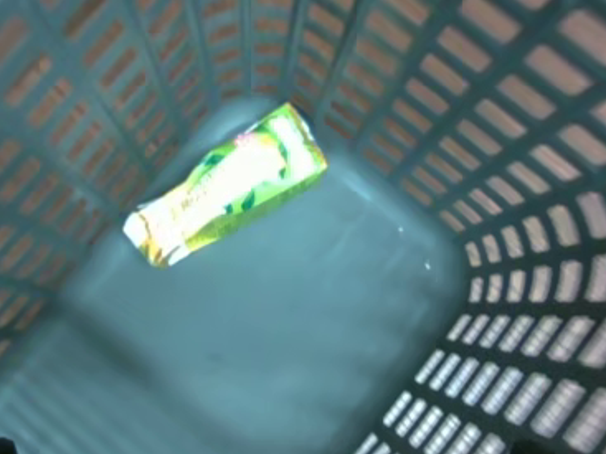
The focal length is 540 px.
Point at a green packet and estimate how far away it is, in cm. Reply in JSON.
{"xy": [260, 169], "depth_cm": 35.6}
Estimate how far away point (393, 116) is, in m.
0.32
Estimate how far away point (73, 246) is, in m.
0.35
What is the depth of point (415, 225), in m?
0.39
